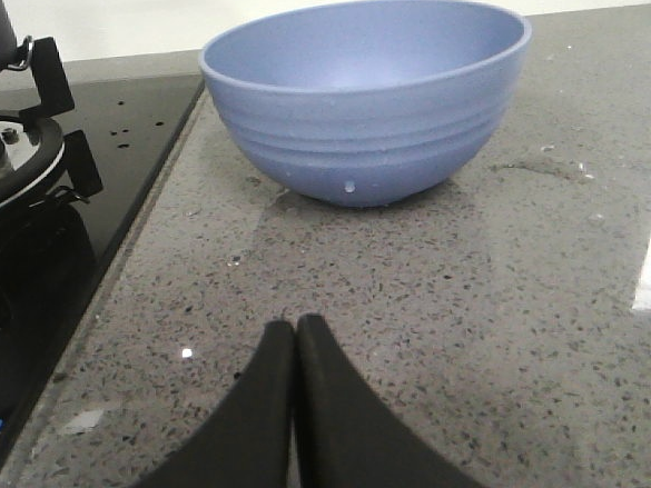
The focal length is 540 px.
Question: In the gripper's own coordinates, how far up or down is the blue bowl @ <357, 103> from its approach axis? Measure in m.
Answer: 0.038 m up

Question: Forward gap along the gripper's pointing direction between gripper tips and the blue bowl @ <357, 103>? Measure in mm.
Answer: approximately 95 mm

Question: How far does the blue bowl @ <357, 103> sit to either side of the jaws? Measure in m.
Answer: 0.022 m right

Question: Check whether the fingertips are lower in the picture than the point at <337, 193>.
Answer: yes

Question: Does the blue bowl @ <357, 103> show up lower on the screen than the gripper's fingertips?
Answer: no

